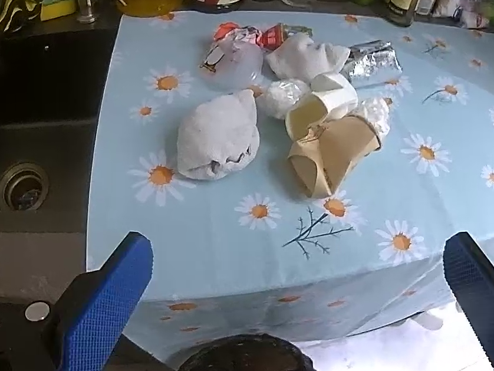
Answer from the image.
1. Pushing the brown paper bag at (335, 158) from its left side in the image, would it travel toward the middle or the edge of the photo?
the edge
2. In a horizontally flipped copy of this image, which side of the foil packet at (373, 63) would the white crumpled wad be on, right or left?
right
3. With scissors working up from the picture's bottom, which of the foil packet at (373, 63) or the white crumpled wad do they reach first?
the white crumpled wad
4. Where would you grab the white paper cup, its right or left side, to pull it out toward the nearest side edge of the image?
right
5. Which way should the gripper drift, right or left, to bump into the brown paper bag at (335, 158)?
right
